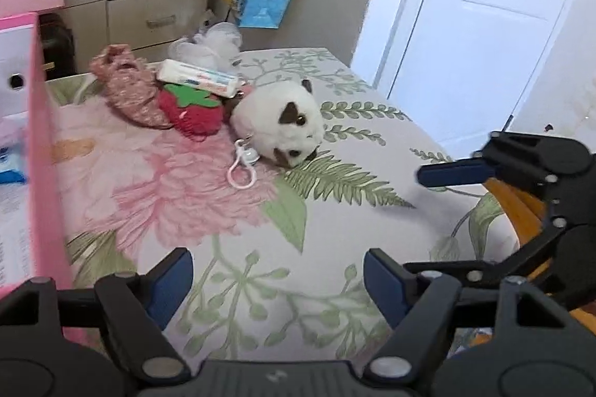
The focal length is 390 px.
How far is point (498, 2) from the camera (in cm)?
85.3
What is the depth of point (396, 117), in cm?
47.8
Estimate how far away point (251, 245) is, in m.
0.296
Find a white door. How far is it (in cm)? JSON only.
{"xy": [504, 0], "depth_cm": 86.4}
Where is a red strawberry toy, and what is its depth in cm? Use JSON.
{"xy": [189, 109], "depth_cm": 35.9}
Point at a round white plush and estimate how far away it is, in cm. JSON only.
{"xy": [278, 120], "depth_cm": 32.4}
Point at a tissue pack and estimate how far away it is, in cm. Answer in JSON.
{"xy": [200, 78], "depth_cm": 37.3}
